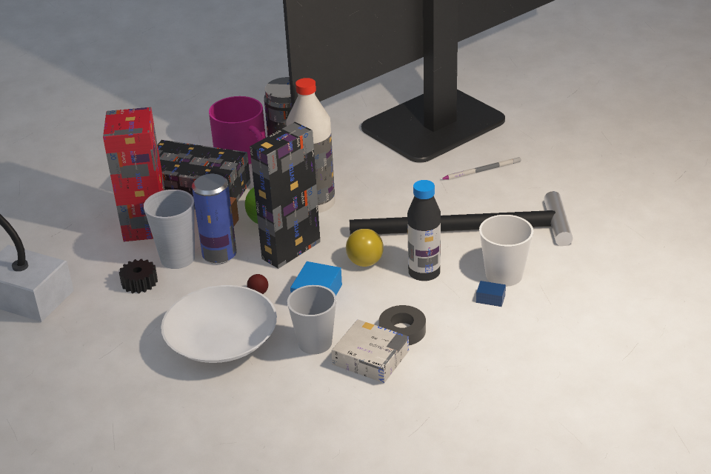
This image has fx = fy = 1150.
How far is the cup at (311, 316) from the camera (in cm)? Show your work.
Physical span: about 9.3 cm
Edges: (311, 285), (311, 353)
Span in the image = 353 - 285 = 68 px
Depth = focal length * physical span / span in the image = 1150 * 9.3 / 68 = 157.3 cm
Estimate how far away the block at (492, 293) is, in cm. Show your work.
Physical span: about 4.1 cm
Edges: (476, 291), (505, 296)
Span in the image = sqrt((505 - 476)^2 + (296 - 291)^2) = 29 px
Depth = focal length * physical span / span in the image = 1150 * 4.1 / 29 = 162.6 cm
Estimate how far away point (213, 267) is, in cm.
174.0
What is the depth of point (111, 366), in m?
1.569
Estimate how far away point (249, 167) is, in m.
1.964
